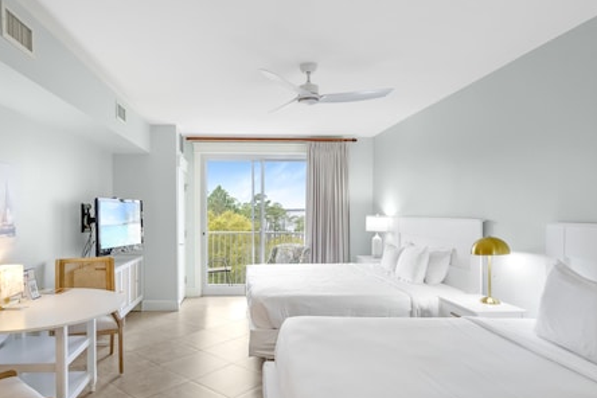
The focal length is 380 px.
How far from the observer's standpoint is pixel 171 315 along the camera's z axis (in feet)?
15.3

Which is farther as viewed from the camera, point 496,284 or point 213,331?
point 213,331

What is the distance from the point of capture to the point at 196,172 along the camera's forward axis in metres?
5.72

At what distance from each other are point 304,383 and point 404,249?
2856 mm

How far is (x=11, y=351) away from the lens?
2326 millimetres

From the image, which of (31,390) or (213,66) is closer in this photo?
(31,390)

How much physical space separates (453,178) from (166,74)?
9.43 feet

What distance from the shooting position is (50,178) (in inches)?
130

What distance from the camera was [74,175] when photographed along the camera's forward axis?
12.4 ft

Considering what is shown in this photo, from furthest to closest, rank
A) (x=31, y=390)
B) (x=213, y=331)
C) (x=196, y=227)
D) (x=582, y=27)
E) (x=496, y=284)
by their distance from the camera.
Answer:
(x=196, y=227), (x=213, y=331), (x=496, y=284), (x=582, y=27), (x=31, y=390)

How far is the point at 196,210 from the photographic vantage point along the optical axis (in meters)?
5.73

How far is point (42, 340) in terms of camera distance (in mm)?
2545

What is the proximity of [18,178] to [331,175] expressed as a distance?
4100 mm

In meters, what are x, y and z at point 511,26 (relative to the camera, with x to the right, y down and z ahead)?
(1.30, -1.06, 2.57)

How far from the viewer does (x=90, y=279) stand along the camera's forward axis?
3.14 metres

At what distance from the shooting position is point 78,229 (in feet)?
12.7

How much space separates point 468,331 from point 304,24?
2.07 m

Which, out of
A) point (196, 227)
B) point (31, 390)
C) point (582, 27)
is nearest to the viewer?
point (31, 390)

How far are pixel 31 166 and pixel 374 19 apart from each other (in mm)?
2887

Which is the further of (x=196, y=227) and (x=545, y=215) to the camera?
(x=196, y=227)

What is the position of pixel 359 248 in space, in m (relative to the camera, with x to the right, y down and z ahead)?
(0.92, 0.78, 6.01)

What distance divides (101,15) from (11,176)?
1459mm

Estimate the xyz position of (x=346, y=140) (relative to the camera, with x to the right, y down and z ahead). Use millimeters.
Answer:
(684, -873, 5920)
